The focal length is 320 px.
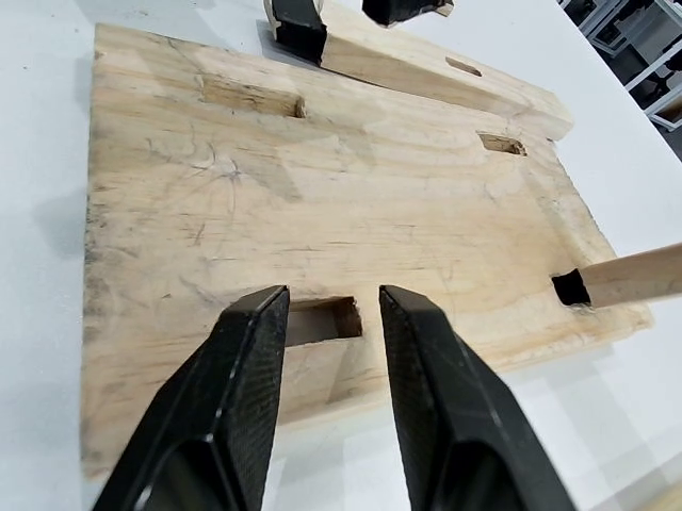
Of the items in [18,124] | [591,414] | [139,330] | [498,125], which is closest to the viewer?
[139,330]

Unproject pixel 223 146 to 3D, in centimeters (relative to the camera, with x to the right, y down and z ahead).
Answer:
(-4.1, -4.8, 11.8)

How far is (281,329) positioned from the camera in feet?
0.301

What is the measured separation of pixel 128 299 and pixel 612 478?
21.0cm

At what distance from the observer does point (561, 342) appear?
0.446 ft

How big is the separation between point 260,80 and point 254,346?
0.116 meters

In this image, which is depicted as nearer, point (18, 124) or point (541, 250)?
point (18, 124)

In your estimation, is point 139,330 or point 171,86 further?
point 171,86

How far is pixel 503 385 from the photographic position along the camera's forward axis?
60 mm

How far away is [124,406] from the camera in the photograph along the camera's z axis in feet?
0.249

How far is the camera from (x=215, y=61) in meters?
0.131

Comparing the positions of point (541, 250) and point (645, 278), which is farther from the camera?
point (541, 250)

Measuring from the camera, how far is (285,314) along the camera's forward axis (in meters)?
0.096

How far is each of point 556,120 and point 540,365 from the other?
19.6cm

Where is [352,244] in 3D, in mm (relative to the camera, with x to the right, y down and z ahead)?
(6, -12, 119)

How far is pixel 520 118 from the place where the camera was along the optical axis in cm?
23.4

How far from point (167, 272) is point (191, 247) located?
0.40 inches

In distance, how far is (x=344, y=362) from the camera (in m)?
0.102

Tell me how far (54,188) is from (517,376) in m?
0.201

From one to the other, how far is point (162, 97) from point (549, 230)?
188 millimetres

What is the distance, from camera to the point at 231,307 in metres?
0.086

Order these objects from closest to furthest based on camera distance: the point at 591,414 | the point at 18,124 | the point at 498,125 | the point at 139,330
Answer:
the point at 139,330 < the point at 18,124 < the point at 591,414 < the point at 498,125

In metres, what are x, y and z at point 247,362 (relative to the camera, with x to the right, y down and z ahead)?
(-0.017, 0.017, 0.064)
